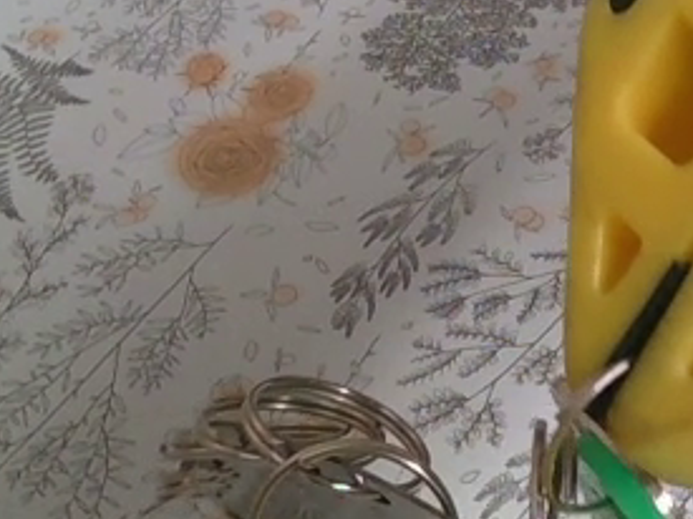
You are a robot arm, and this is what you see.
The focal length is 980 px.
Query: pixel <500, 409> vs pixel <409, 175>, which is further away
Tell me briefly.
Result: Of pixel <500, 409> and pixel <409, 175>, the one farther from the camera is pixel <409, 175>.
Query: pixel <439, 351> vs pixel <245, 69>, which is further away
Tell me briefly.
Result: Of pixel <439, 351> and pixel <245, 69>, the one farther from the camera is pixel <245, 69>.
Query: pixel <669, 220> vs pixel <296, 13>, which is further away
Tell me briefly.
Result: Of pixel <669, 220> and pixel <296, 13>, the one farther from the camera is pixel <296, 13>.
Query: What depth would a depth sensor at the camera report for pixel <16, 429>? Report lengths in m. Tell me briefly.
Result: From the lens, pixel <16, 429> is about 0.360 metres away.
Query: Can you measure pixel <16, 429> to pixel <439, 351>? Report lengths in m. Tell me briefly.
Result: The actual distance between pixel <16, 429> and pixel <439, 351> is close to 0.147 metres.
